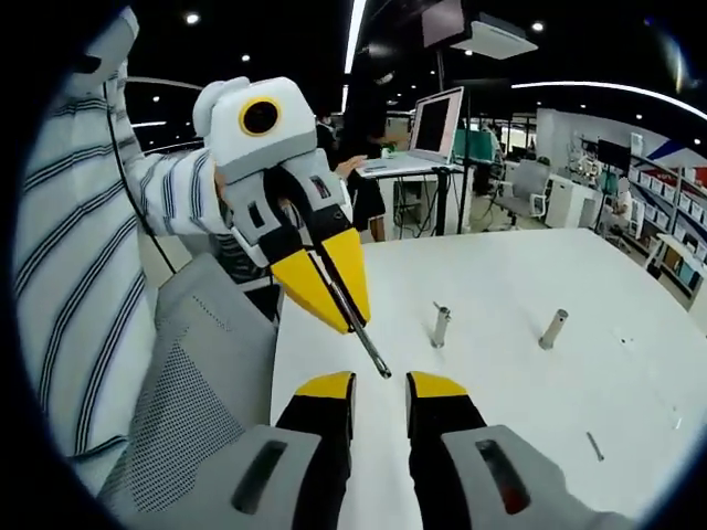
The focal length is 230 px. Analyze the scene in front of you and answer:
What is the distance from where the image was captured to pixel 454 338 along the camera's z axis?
308 mm

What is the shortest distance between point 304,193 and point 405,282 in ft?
1.048

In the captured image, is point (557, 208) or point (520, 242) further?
point (557, 208)

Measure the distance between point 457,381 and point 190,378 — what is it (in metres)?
0.305

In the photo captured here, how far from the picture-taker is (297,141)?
0.140 meters

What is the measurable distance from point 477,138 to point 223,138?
1.907 metres

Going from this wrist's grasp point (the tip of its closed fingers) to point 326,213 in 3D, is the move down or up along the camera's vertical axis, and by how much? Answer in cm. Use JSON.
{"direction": "up", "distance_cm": 9.5}

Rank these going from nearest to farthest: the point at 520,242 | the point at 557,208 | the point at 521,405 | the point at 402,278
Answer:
the point at 521,405
the point at 402,278
the point at 520,242
the point at 557,208

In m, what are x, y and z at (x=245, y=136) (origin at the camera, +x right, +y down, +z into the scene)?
(-0.077, -0.084, 0.114)

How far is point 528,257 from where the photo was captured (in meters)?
0.494

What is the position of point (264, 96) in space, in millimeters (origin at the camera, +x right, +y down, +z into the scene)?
(-63, -104, 101)

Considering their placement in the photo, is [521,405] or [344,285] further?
[521,405]

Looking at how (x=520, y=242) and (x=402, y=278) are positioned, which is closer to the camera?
(x=402, y=278)

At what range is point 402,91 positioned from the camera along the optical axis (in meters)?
4.189

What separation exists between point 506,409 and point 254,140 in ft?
1.137

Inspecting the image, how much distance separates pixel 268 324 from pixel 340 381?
0.910ft

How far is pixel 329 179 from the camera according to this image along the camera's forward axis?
14.4 centimetres

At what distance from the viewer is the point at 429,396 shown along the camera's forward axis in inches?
3.27

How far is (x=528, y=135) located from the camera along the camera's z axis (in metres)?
3.988

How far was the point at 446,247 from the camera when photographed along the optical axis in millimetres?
543

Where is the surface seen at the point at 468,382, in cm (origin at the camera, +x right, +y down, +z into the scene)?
(12.1, 13.6, 24.4)

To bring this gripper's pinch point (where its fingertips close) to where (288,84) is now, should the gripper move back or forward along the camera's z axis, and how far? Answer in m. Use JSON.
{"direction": "back", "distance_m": 0.018}

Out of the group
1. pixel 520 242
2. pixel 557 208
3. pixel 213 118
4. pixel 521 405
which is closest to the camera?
pixel 213 118

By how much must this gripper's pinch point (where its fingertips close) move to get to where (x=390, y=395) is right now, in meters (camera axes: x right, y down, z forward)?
(0.020, 0.081, 0.114)

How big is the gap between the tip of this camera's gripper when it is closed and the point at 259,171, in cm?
15.7

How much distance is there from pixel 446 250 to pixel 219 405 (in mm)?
532

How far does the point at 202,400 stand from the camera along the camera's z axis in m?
0.171
